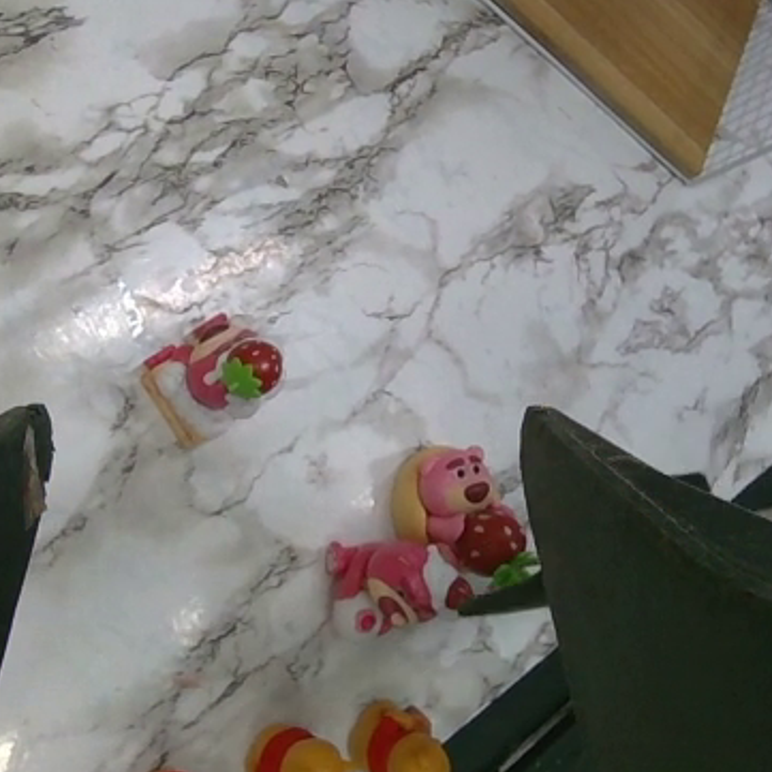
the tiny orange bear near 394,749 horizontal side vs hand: right
